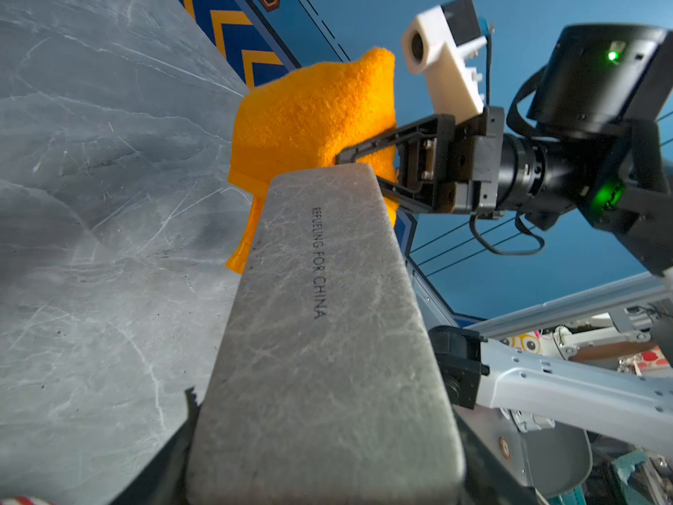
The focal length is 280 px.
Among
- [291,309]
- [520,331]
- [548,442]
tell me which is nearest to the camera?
[291,309]

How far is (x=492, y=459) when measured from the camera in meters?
0.076

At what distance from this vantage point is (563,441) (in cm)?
75.0

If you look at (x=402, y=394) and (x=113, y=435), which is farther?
(x=113, y=435)

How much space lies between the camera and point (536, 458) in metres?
0.752

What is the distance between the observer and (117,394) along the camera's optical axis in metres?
0.216

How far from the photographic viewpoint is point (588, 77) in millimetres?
192

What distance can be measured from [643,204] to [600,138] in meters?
0.051

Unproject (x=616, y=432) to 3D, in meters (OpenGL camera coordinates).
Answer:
(0.288, -0.174, -0.306)

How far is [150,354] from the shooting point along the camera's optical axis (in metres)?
0.241

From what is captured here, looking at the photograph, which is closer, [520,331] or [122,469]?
[122,469]

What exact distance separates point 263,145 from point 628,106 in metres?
0.246

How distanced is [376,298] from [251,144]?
162 mm

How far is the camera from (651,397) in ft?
0.989

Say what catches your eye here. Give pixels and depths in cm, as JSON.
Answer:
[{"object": "cloth", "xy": [309, 118], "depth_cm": 19.3}]

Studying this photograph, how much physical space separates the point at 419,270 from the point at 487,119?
21.88 inches

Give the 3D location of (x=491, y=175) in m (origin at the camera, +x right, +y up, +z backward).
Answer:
(0.100, 0.047, -0.187)

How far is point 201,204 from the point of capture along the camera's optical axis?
0.338 metres
